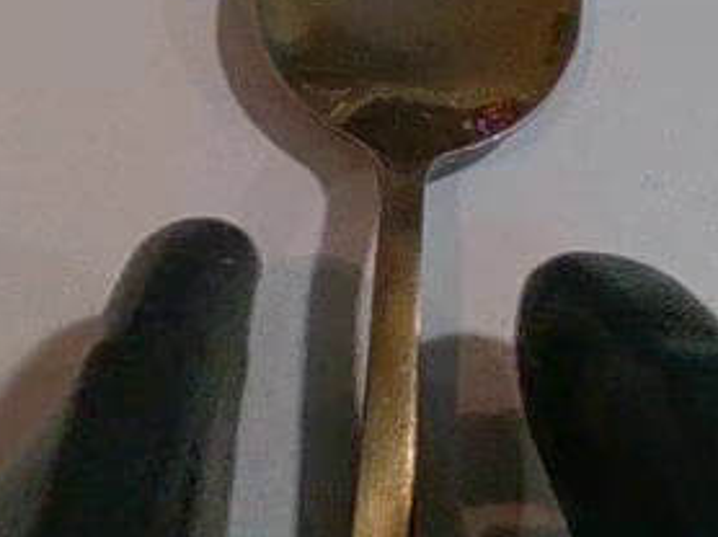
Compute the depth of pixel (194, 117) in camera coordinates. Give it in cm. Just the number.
12.7
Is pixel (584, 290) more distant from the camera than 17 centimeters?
no
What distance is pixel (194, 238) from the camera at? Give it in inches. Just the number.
3.7
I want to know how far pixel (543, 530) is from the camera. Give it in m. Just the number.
0.106
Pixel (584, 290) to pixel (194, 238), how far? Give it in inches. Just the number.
1.3
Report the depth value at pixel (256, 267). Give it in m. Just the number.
0.098
